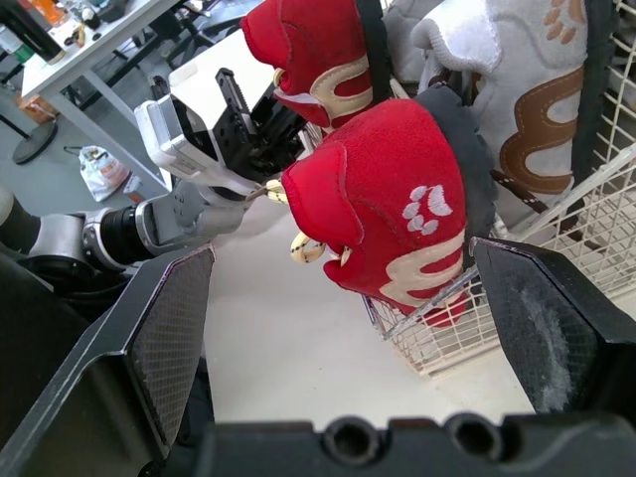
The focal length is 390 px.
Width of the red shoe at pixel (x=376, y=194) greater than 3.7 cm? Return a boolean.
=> true
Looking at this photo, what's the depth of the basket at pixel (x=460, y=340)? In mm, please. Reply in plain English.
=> The depth of the basket at pixel (x=460, y=340) is 251 mm.
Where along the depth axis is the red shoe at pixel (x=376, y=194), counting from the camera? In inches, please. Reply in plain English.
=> The range from the camera to the red shoe at pixel (x=376, y=194) is 5.2 in.
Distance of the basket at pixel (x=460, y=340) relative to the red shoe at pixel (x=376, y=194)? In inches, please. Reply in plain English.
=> The estimated distance from the basket at pixel (x=460, y=340) to the red shoe at pixel (x=376, y=194) is 6.4 in.
